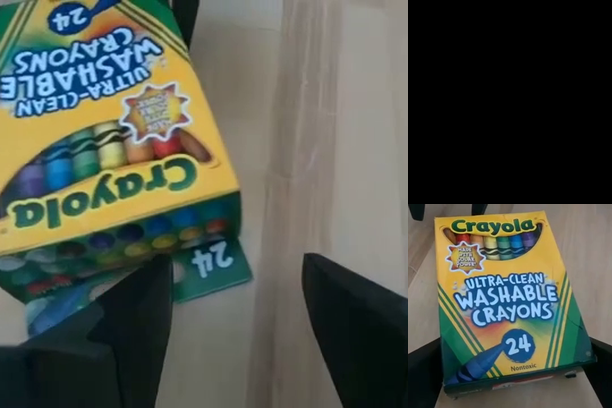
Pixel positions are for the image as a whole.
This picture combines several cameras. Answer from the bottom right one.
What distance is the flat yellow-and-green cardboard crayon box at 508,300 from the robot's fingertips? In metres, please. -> 0.027 metres.
